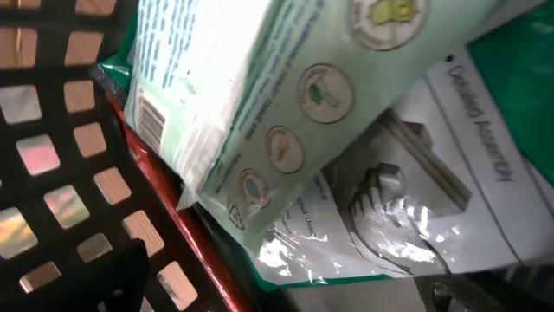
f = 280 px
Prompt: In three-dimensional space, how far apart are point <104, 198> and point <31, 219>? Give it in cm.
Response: 3.1 centimeters

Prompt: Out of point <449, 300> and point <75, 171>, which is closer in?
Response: Going with point <449, 300>.

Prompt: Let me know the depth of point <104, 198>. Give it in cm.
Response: That's 15.2 centimeters.

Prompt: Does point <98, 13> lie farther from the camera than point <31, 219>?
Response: nope

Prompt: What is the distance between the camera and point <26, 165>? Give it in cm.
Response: Its depth is about 13.1 centimeters.

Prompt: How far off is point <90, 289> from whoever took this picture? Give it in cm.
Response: Maybe 6.9 centimeters.

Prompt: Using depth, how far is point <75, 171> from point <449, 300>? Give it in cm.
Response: ~17.2 centimeters

